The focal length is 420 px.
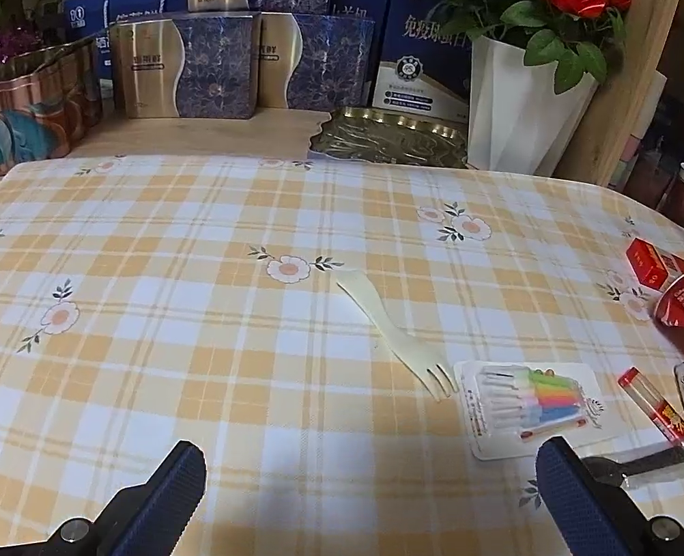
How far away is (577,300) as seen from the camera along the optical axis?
1.030 feet

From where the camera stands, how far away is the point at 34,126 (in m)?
0.421

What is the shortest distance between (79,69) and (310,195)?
447mm

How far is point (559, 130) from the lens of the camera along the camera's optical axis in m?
0.450

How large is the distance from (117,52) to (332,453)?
65.2 cm

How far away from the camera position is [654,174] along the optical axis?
20.67 inches

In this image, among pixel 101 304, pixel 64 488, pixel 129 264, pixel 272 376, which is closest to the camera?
pixel 64 488

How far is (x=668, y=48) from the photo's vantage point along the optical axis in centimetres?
58.0

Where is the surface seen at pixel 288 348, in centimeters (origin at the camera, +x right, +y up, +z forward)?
(-3.2, -4.1, 24.4)

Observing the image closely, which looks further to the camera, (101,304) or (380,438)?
(101,304)

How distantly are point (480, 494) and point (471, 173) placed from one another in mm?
371

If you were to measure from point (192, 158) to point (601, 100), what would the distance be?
0.508 m

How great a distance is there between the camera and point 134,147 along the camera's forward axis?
0.506m

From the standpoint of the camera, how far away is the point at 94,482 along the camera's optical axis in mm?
163

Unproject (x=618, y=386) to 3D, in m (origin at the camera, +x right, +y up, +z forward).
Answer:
(0.198, -0.073, 0.246)

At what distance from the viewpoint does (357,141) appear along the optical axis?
0.554 metres

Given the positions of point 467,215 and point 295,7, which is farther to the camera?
point 295,7

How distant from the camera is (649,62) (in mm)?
348

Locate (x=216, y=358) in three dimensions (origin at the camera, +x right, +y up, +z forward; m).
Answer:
(-0.072, -0.045, 0.231)

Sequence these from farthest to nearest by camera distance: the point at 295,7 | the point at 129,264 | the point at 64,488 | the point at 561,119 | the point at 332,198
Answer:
the point at 295,7, the point at 561,119, the point at 332,198, the point at 129,264, the point at 64,488

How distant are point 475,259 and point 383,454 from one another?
7.68 inches

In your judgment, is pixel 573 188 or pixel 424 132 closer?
pixel 573 188

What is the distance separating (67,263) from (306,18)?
47.7 cm
